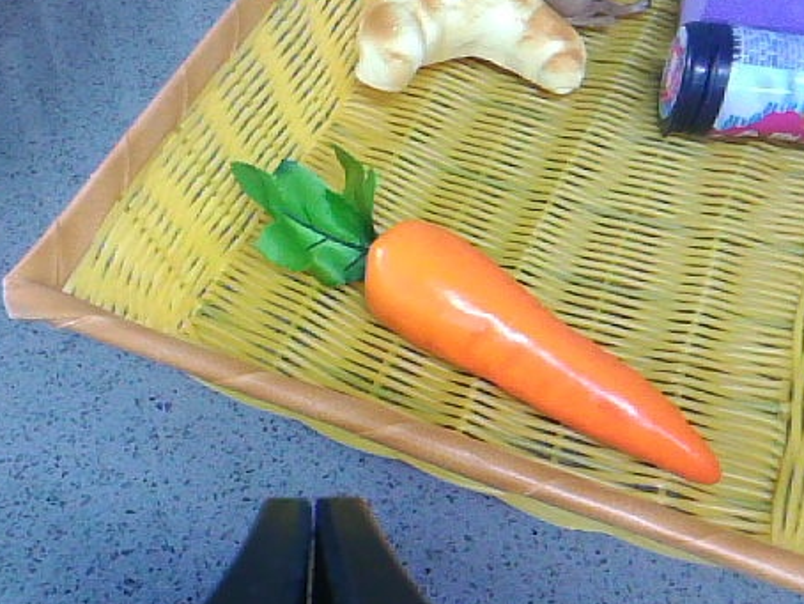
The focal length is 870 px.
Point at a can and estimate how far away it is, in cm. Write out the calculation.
Position in the image: (735, 82)
Endpoints: (766, 139), (774, 33)
Span in the image = √((774 - 766)² + (139 - 33)²) = 106 px
True span ≈ 4.3 cm
Distance = focal length · true span / span in the image = 870 · 4.3 / 106 = 35.3 cm
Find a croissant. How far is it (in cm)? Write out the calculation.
Position in the image: (452, 7)
Endpoints: (360, 23), (571, 25)
Span in the image = √((571 - 360)² + (25 - 23)²) = 211 px
True span ≈ 10.0 cm
Distance = focal length · true span / span in the image = 870 · 10.0 / 211 = 41.2 cm
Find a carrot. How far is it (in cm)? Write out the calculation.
Position in the image: (436, 289)
Endpoints: (244, 163), (718, 479)
Span in the image = √((718 - 244)² + (479 - 163)²) = 570 px
True span ≈ 19.7 cm
Distance = focal length · true span / span in the image = 870 · 19.7 / 570 = 30.1 cm
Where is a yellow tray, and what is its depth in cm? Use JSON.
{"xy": [719, 263], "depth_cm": 35.7}
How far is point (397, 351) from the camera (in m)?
0.326
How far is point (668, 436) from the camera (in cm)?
28.9
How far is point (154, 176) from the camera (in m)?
0.305
